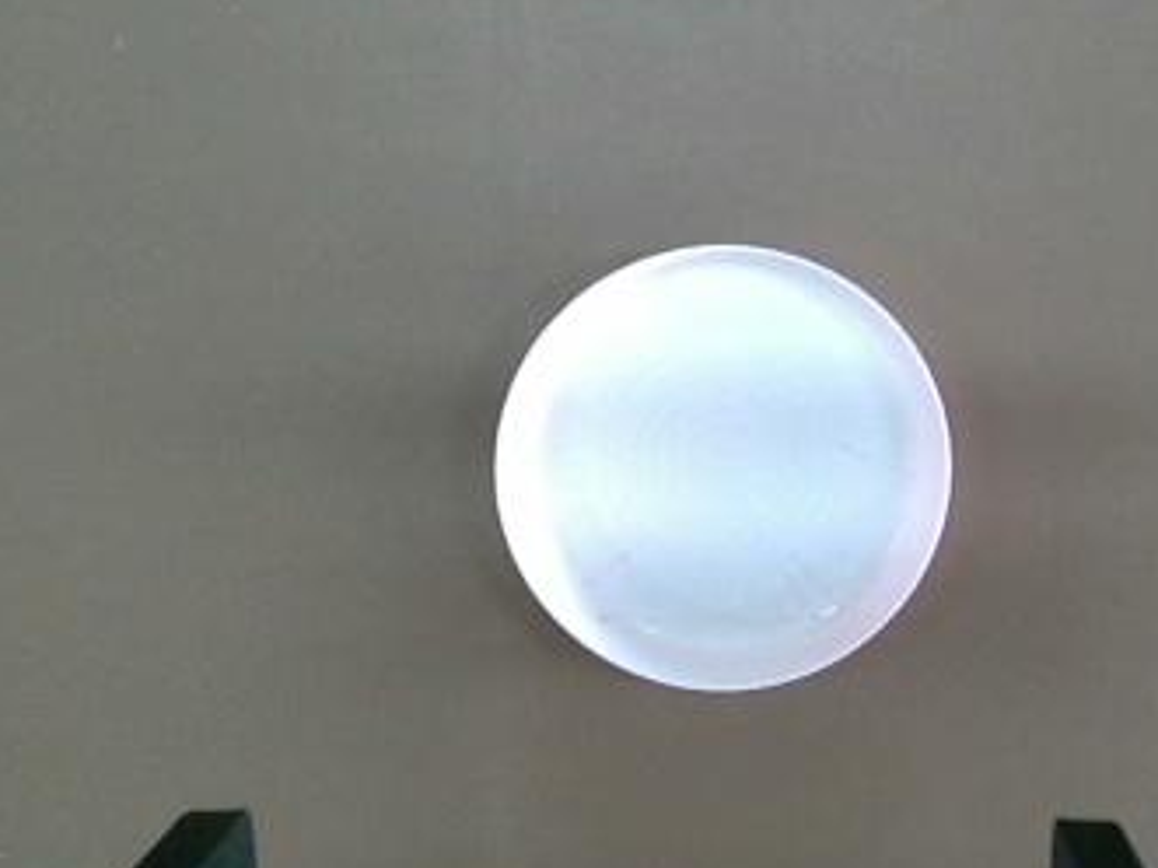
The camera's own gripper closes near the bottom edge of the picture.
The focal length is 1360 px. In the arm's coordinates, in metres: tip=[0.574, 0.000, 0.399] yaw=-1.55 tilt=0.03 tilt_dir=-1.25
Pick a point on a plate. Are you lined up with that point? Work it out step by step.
Plate: at (722, 460)
Spot straight below the gripper: (695, 402)
Gap right in the picture ≈ 0.010 m
Gap up in the picture ≈ -0.024 m
Picture right, in the arm's axes = (cos(yaw), sin(yaw)) = (cos(-1.55), sin(-1.55)) = (0.021, -1.000)
Picture up, in the arm's axes = (-sin(yaw), cos(yaw)) = (1.000, 0.021)
Move = gap right × picture right + gap up × picture up = 0.010 × (0.021, -1.000) + (-0.024) × (1.000, 0.021) = (-0.024, -0.011) m
New position = tip + move = (0.574, 0.000) + (-0.024, -0.011) = (0.550, -0.011) m
Distance to move = √((-0.024)² + (-0.011)²) = 0.026 m
Lined up (within 0.02 m)? 0.026 ≥ 0.02, so no
